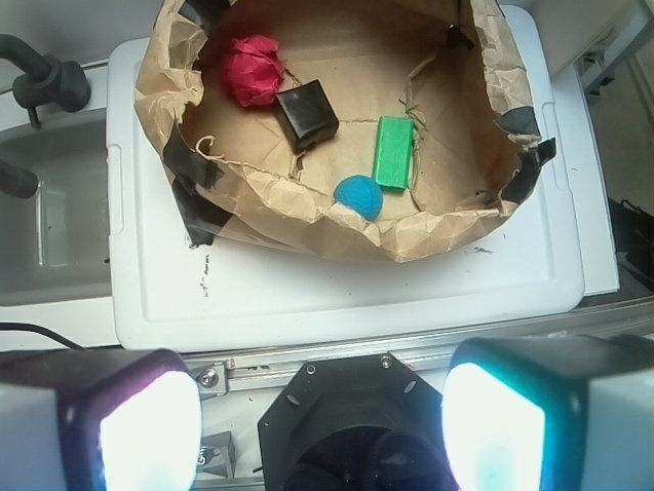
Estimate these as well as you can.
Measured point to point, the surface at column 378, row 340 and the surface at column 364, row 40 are 0.266m apart.
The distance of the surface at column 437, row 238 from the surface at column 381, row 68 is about 0.189m.
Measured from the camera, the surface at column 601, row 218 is 0.300m away.
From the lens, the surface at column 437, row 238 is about 0.200m away.
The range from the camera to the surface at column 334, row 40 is 0.302m.
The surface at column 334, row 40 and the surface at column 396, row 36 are 0.057m apart.
